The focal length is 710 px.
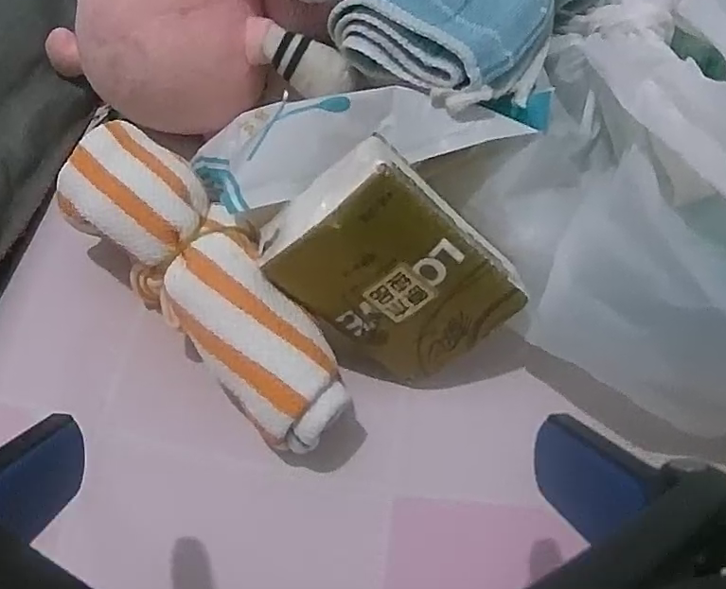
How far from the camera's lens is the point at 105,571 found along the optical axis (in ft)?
0.662

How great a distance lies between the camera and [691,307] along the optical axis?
0.661 feet

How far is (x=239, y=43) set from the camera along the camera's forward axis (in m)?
0.271

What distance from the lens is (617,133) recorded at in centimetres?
23.1

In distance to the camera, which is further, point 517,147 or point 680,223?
point 517,147

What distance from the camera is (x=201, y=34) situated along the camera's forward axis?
10.35 inches

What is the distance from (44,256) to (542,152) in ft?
0.657

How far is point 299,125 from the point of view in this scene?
0.237m

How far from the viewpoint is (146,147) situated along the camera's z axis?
9.27 inches

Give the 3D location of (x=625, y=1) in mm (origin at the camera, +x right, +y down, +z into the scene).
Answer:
(103, -111, 243)

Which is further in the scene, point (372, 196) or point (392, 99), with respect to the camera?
point (392, 99)

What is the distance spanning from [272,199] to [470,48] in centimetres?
9.1

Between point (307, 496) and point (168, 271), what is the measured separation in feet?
0.286

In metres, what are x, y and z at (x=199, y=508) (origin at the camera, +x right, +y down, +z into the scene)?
(-0.052, 0.070, 0.219)

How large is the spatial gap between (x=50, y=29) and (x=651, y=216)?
0.954 ft

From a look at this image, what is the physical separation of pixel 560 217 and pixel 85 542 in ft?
0.640

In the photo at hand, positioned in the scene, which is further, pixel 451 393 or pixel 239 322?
pixel 451 393

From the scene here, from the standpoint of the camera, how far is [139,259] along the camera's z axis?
22.9cm

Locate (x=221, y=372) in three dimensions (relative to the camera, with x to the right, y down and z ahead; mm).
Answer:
(-44, 25, 219)

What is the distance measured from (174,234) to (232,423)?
0.068 meters

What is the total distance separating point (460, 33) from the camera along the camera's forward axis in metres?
0.244
